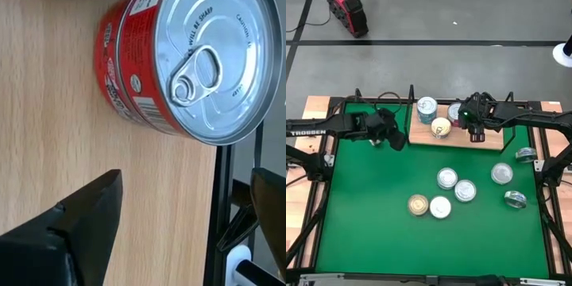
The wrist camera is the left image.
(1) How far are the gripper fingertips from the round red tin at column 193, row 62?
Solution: That's about 5.3 centimetres.
